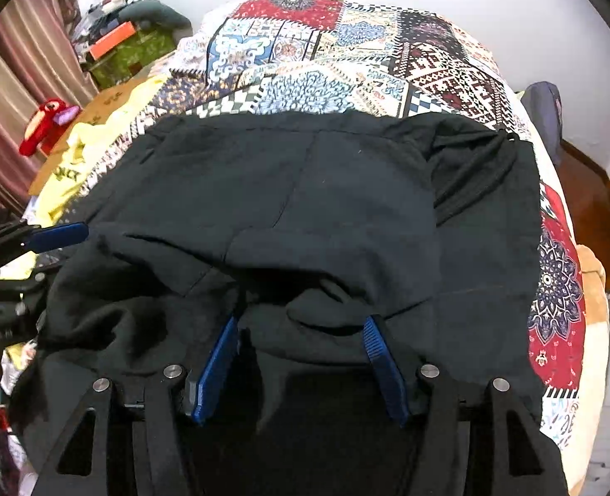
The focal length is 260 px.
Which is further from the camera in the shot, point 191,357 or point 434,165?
point 434,165

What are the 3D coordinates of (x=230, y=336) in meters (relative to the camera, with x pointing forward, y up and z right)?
(0.096, -0.035, -0.030)

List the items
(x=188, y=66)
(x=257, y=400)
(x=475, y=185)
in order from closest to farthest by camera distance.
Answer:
(x=257, y=400) < (x=475, y=185) < (x=188, y=66)

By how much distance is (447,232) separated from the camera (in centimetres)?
17.3

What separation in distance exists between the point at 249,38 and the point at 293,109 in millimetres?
332

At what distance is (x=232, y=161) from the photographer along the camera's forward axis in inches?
6.55

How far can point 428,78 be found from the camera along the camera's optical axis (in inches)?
12.39

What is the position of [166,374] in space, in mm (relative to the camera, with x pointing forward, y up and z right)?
(65, -40, -44)

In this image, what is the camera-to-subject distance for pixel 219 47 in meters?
0.385

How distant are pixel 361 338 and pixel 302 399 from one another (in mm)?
40

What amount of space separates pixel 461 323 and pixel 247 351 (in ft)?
0.435

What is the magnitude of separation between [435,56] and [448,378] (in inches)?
19.16

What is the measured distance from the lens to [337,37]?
409 mm

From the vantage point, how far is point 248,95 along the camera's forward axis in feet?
0.918

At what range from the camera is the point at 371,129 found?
0.171 meters

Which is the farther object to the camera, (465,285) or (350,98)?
(350,98)

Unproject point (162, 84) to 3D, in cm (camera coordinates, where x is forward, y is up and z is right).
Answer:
(41.4, 36.0, -30.5)

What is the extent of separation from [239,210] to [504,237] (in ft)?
0.668

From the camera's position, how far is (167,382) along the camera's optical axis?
2.45 inches

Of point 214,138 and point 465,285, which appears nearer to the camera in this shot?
point 465,285

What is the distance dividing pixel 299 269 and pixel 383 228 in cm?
5.6

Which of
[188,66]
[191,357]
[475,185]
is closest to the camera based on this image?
[191,357]

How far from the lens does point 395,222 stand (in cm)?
13.9
